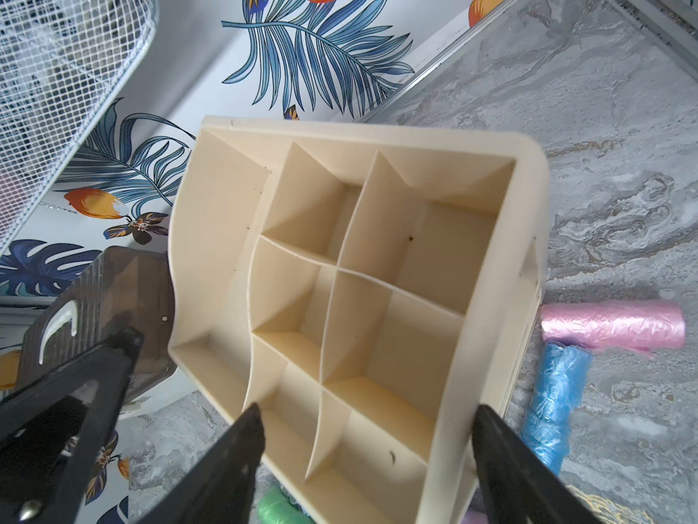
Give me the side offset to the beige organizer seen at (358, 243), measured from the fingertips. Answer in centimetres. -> 0.6 cm to the left.
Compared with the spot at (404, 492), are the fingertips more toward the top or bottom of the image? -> Top.
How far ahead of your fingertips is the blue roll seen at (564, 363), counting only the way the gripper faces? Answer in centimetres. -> 14.0 cm.
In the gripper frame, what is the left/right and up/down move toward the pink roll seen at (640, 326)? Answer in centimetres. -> 23.3 cm to the right, 7.6 cm down.
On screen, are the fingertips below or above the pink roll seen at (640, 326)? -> Below.
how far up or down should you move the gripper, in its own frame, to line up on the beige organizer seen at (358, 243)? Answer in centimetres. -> 3.6 cm up.
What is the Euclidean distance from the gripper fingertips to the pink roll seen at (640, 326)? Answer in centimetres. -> 28.4 cm.
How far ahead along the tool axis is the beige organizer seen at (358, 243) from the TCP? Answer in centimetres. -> 5.4 cm.
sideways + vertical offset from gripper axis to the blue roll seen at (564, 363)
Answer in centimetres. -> 17.8 cm to the right, 11.5 cm down.
